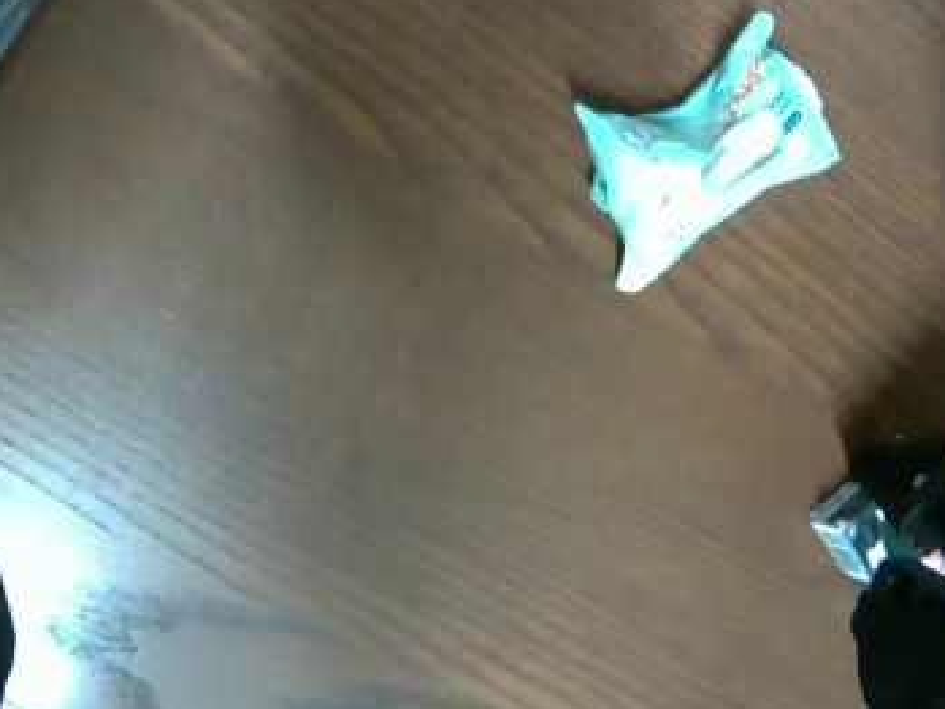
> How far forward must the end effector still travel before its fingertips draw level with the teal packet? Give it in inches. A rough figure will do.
11 inches.
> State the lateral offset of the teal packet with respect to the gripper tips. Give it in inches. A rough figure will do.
4 inches right.
